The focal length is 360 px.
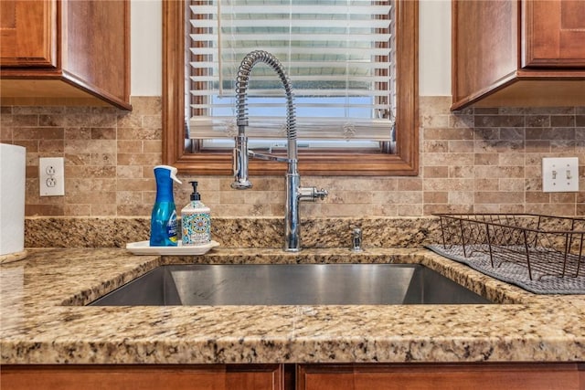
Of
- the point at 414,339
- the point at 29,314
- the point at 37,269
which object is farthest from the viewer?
the point at 37,269

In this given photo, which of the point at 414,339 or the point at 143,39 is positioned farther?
the point at 143,39

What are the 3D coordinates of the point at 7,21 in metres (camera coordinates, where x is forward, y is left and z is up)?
(0.85, 0.66, 0.40)

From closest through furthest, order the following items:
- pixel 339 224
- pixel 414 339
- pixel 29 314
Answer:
1. pixel 414 339
2. pixel 29 314
3. pixel 339 224

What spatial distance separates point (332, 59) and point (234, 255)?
75 cm

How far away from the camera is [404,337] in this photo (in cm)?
46

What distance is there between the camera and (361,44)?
131 centimetres

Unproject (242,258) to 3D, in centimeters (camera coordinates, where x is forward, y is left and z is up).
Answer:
(106, 14, -19)

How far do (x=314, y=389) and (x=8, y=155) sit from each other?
37.0 inches

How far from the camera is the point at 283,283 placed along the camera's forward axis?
106 centimetres

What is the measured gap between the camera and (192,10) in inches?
48.9

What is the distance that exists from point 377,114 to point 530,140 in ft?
1.65

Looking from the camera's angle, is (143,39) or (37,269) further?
(143,39)

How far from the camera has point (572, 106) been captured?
46.6 inches

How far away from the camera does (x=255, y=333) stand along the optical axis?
0.47 meters

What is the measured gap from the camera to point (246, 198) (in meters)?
1.20

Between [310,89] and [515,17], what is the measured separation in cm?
63

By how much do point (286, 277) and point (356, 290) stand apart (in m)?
0.20

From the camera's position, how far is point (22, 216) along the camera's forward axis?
985 mm

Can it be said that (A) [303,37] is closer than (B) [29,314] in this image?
No

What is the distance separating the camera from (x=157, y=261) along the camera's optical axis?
1.01m

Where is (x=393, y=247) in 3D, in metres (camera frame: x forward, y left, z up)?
(1.15, -0.32, -0.17)

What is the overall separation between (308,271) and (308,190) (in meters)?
0.24
